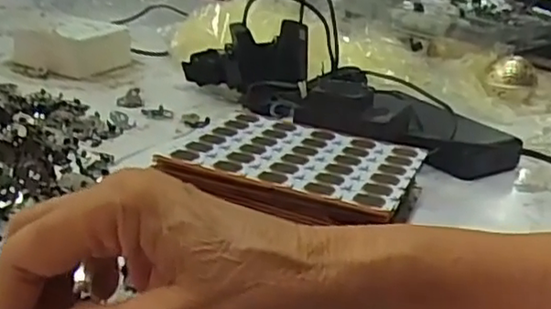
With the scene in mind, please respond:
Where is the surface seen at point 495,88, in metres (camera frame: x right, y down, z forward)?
(0.228, -0.069, 0.683)

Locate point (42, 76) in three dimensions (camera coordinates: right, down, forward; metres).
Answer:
(-0.229, -0.077, 0.658)

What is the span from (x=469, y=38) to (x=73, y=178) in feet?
1.559

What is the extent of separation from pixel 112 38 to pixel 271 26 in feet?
0.574

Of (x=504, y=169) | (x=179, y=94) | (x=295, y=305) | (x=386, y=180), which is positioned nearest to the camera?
(x=295, y=305)

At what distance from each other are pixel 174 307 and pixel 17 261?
0.064m

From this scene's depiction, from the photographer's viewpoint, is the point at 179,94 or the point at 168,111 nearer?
the point at 168,111

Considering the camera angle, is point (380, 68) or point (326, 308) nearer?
point (326, 308)

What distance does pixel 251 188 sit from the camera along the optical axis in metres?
0.393

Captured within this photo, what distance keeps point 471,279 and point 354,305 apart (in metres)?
0.048

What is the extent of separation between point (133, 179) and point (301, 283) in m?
0.073

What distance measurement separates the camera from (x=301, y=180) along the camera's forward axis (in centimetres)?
39.6

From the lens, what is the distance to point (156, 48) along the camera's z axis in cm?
78.7

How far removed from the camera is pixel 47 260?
0.799ft

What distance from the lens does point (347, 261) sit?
246mm

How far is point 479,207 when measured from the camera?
1.560 feet

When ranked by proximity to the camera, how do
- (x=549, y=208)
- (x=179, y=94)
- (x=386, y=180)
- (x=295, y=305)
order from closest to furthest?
1. (x=295, y=305)
2. (x=386, y=180)
3. (x=549, y=208)
4. (x=179, y=94)

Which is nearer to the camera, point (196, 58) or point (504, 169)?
point (504, 169)

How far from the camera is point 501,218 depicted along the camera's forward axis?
0.463 m

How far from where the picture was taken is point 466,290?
25.8 centimetres

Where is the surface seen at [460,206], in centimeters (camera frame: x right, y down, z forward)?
(13.4, 3.7, 47.4)

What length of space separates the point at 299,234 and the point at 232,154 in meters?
0.181

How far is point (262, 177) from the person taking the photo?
39.7cm
